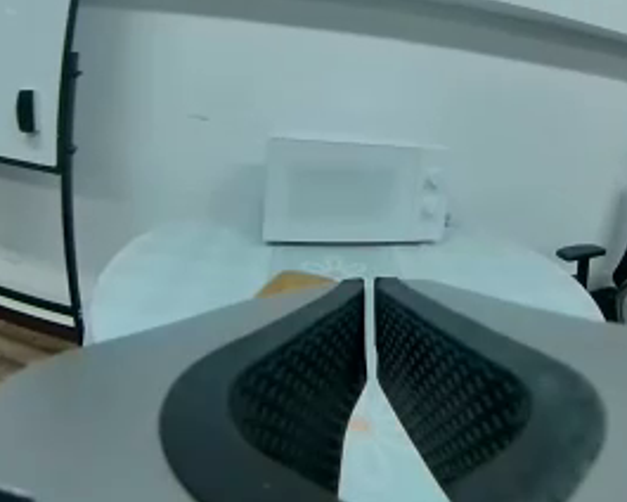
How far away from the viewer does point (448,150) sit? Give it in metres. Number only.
0.802
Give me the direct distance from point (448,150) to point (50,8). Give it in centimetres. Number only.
111.4
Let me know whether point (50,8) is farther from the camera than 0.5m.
yes
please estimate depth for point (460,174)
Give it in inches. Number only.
46.9
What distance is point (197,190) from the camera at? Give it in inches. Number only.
47.7
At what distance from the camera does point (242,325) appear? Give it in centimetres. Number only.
9.7
